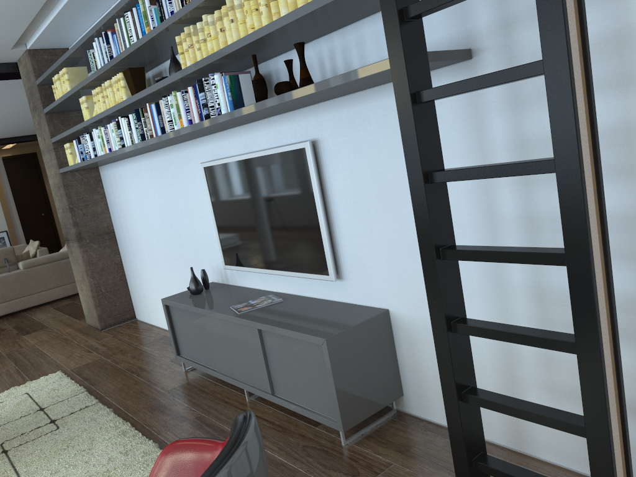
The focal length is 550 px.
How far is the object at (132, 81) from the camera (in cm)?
405.2
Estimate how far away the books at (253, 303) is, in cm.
355.5
